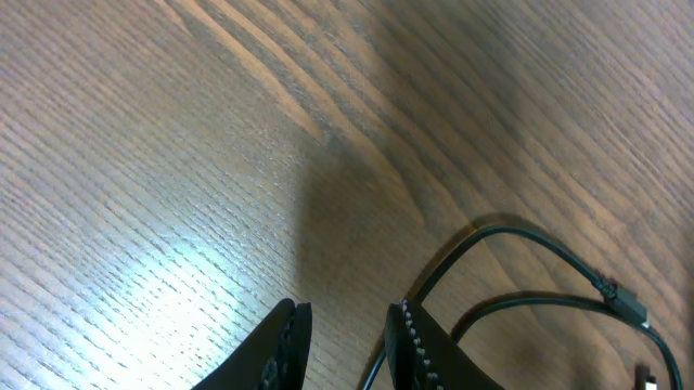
<question>What's the distance from my viewpoint to the spot at pixel 218,53, in cm? Number only.</question>
<answer>15.6</answer>
<question>What is the true 3D distance from the spot at pixel 218,53 to the small inline connector at 617,293, in cm? Number only.</question>
<answer>23.5</answer>
<question>For the small inline connector at 617,293 and the spot at pixel 196,207, which is farther from the camera?</question>
<answer>small inline connector at 617,293</answer>
<question>Estimate how far from the lens the spot at pixel 434,168 is. (Unit: cm) Number only.</question>
<answer>17.2</answer>
<question>how far away is the spot at pixel 388,259 from the camera in this shot
(Unit: cm) Number only.</question>
<answer>16.8</answer>
<question>Please identify which of the spot at pixel 648,295 and the spot at pixel 284,80 is nearest the camera.</question>
<answer>spot at pixel 284,80</answer>
<question>Could you estimate how far the spot at pixel 527,120 is from the camera, in cm? Number only.</question>
<answer>18.0</answer>
